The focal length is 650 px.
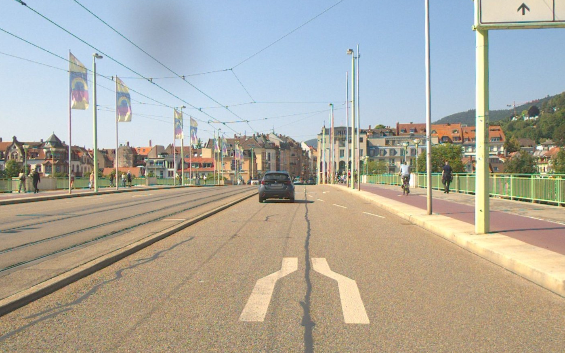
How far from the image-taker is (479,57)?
1426 cm

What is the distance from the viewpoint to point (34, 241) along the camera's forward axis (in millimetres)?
13607

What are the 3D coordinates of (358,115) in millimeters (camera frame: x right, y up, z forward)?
(5397, 4142, 46532)

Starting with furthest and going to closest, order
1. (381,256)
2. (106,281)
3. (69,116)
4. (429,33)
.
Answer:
(69,116) > (429,33) > (381,256) > (106,281)

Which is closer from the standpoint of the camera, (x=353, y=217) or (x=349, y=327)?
(x=349, y=327)

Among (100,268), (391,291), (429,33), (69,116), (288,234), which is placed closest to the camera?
(391,291)

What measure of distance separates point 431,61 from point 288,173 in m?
13.4

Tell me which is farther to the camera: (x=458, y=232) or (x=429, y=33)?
(x=429, y=33)

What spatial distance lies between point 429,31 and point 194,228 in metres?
9.48

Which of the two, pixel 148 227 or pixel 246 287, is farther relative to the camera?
pixel 148 227

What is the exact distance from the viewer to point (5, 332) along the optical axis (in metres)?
6.29

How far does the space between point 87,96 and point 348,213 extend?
2981 centimetres

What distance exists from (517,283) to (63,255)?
7.40m

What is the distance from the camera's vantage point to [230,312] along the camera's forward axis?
719 cm

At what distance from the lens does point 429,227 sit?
17.2 metres

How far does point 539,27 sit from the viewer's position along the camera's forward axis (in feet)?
45.8

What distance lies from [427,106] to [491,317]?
45.0ft

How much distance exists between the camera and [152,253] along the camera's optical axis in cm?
1215

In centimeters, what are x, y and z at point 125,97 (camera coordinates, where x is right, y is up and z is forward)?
(-1432, 689, 5934)

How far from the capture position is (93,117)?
52.9 meters

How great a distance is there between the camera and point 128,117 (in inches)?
2335

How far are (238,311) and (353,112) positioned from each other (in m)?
46.2

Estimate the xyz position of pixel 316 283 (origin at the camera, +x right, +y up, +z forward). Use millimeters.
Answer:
(457, -1403, 8953)
